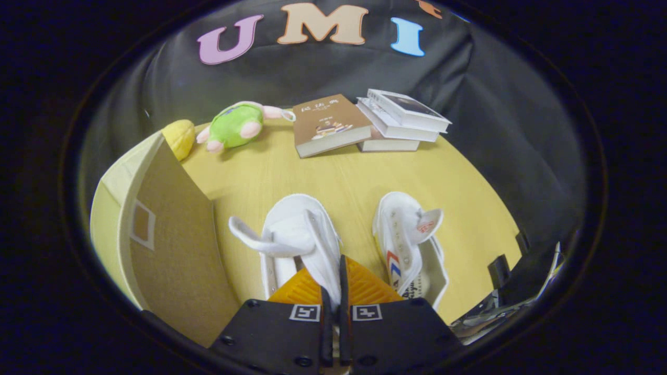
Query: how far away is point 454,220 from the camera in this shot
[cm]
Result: roughly 27.3 centimeters
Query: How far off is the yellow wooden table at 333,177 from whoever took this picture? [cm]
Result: roughly 33.5 centimeters
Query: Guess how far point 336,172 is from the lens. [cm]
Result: roughly 34.3 centimeters
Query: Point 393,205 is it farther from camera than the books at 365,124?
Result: no
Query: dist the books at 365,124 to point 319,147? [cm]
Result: roughly 11.3 centimeters
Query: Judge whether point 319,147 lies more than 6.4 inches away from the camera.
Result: yes
